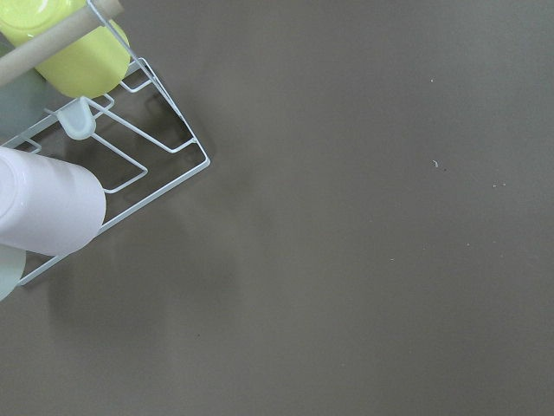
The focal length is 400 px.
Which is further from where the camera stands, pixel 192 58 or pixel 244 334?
pixel 192 58

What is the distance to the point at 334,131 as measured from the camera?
405mm

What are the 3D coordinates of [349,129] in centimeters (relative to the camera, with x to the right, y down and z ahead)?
(7.2, -8.1, 40.5)

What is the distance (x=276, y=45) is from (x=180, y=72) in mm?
104

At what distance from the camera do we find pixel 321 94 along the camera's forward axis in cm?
41.0

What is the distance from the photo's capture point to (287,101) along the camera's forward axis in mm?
410

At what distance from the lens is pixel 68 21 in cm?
24.1

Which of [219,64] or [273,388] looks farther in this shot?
[219,64]

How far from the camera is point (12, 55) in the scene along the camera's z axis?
0.24 metres

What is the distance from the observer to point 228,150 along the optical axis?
40.6 cm

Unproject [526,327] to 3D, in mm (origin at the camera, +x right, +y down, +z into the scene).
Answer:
(233, 109, 375)

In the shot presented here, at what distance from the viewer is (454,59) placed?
41.2 centimetres

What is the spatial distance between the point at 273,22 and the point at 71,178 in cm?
26.4

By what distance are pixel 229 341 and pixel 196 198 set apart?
5.57 inches

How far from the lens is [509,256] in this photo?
0.38 meters

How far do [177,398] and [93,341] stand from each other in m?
0.10

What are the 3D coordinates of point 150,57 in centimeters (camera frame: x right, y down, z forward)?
(-13.3, -16.0, 42.1)

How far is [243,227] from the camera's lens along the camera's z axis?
0.40 meters

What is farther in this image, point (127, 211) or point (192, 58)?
point (192, 58)

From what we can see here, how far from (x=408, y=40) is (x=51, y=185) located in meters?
0.36

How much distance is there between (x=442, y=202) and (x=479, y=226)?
42 millimetres
